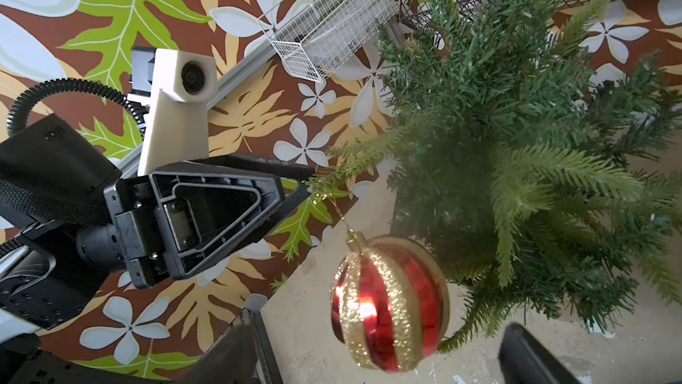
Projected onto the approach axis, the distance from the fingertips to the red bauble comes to 53 millimetres.
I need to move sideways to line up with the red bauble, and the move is 9 millimetres to the right.
